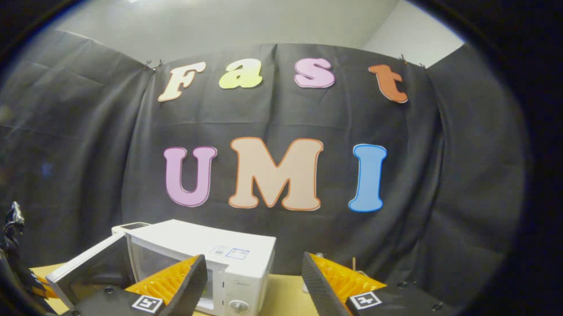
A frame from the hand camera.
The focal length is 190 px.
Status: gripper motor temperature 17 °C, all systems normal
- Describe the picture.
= A two-fingered gripper with yellow-orange inner pads faces a white appliance on a table, in front of a black curtain with colourful letters on it.
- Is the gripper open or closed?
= The gripper is open.
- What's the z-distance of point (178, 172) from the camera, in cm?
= 73.5
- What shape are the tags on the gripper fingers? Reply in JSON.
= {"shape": "square"}
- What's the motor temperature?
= 17 °C
